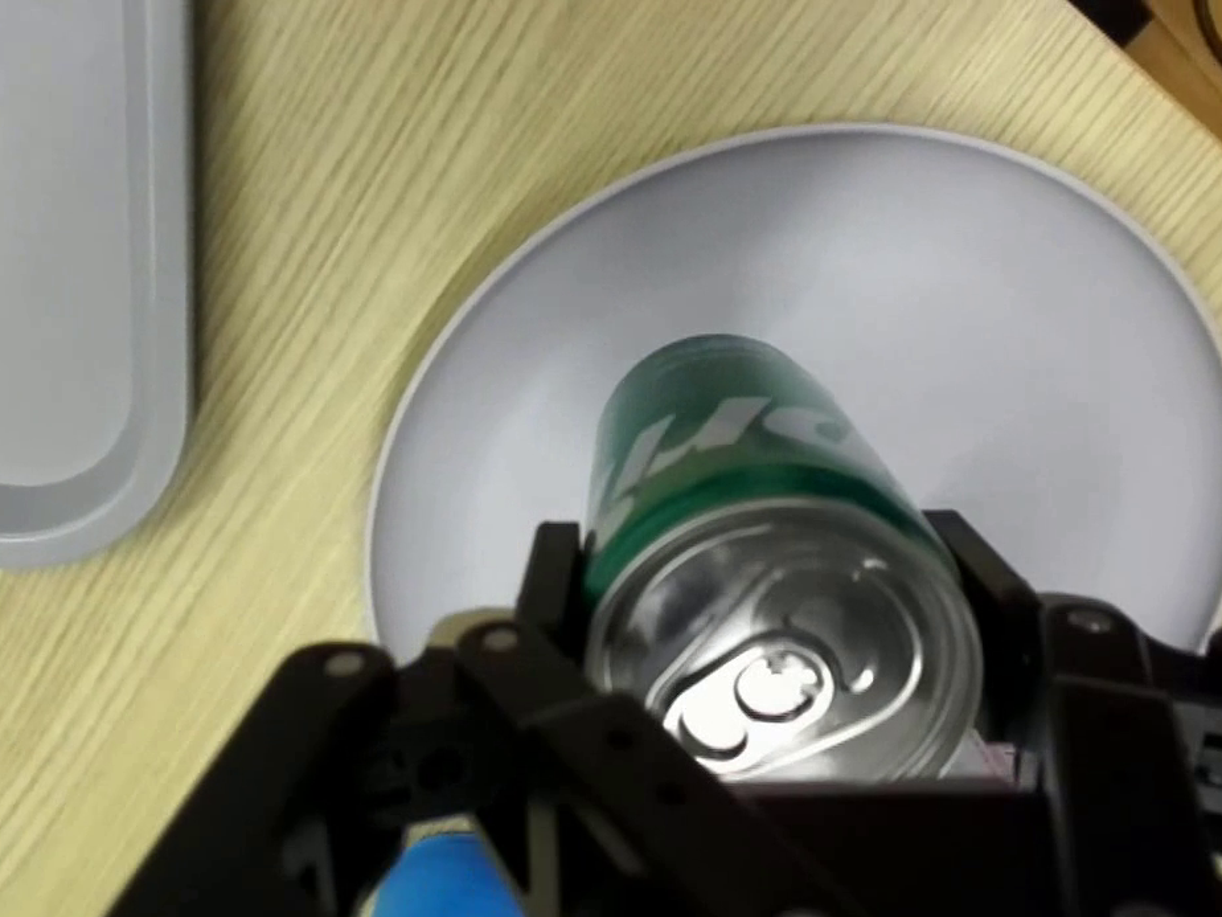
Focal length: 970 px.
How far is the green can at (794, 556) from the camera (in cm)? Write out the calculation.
Real size ~ 5.2 cm
Edge pixels: (586, 556), (951, 556)
Apparent size = 951 - 586 = 365 px
Distance from the camera = focal length * real size / apparent size = 970 * 5.2 / 365 = 13.8 cm
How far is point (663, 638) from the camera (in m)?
0.137
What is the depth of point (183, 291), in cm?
25.3
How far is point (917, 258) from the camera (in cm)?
26.9
